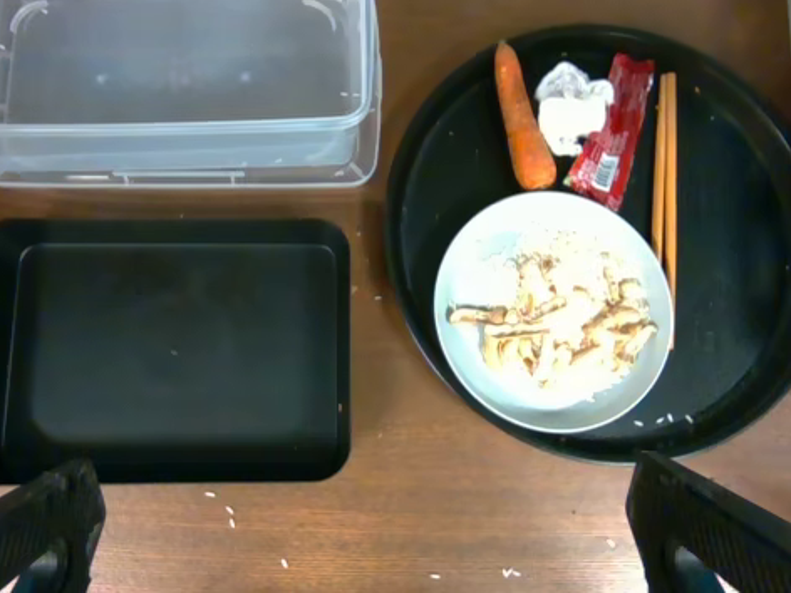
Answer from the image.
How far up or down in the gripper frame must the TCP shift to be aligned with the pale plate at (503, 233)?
Down 7.7 centimeters.
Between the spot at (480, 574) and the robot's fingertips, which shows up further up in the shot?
The robot's fingertips.
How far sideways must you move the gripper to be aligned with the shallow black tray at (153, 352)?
Left 16.8 centimeters.
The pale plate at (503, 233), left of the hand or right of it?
Right.
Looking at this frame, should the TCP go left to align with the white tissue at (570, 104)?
No.
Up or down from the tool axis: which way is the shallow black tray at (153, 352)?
Down.
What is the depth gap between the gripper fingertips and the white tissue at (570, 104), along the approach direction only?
38.9 centimeters.
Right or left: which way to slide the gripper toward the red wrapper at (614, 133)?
Right.
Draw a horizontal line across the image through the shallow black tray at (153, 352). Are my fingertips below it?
Yes.
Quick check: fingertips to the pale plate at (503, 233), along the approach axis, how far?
34.1 centimeters.
